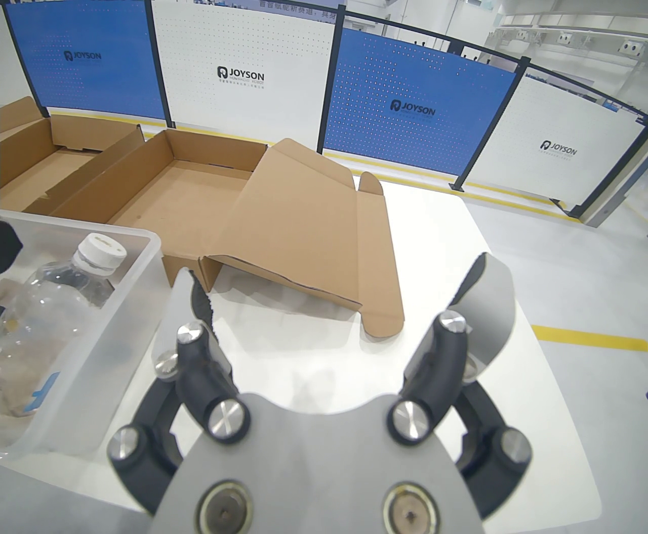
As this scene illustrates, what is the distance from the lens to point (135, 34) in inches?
68.85

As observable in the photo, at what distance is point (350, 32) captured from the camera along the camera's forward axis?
1689 mm

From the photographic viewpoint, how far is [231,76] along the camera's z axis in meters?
1.942

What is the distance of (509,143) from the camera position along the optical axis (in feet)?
6.714

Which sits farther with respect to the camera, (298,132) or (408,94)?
(298,132)

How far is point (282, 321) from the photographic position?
301 millimetres

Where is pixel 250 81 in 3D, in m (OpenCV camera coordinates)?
(-0.604, -1.477, 1.963)

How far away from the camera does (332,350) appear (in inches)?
11.27

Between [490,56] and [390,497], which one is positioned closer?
[390,497]

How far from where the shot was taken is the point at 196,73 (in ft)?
6.370

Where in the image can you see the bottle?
(51, 298)

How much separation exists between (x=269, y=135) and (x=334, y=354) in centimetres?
242.0

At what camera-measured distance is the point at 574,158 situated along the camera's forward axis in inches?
79.69

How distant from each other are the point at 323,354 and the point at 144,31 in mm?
2795

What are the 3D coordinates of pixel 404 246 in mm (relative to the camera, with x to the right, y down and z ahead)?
(147, -21, 435)

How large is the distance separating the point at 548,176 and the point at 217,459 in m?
3.152

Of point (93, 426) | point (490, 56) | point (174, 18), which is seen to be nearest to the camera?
point (93, 426)

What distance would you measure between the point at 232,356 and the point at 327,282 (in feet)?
0.468
